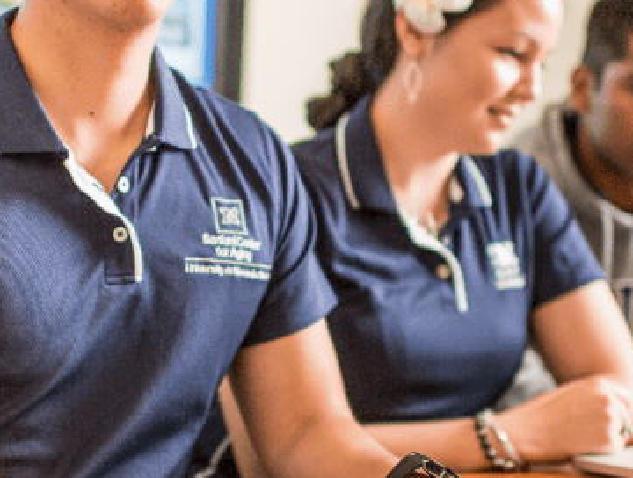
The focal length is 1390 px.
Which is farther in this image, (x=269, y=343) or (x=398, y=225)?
(x=398, y=225)

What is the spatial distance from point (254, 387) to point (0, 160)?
381mm

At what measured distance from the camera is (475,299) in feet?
6.06

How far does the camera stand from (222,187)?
1422 mm

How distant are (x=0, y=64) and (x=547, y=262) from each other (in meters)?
0.90

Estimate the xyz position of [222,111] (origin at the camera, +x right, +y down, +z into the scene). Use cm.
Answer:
(-10, -14, 151)

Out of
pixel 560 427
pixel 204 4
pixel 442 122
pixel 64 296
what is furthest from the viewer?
pixel 204 4

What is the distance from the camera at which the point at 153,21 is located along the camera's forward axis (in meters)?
1.39

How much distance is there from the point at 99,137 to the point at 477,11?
2.44 ft

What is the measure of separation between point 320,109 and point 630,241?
23.6 inches

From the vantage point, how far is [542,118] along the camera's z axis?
2.56 meters

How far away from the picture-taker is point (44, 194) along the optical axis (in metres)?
1.27

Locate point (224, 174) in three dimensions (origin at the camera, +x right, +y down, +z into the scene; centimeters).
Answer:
(-10, -7, 144)

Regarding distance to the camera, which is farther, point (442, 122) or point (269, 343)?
point (442, 122)

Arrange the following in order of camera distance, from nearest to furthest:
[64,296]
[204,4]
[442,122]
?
[64,296] < [442,122] < [204,4]

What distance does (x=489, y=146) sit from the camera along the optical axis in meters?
1.91

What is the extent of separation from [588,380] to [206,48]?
5.25 ft

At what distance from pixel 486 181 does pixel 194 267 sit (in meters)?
0.74

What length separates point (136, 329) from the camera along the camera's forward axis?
130cm

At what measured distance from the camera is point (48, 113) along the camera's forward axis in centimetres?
134

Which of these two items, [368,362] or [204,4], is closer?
[368,362]

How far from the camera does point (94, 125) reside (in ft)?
4.49

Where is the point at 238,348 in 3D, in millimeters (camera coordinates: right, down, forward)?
(-81, 114, 1441)
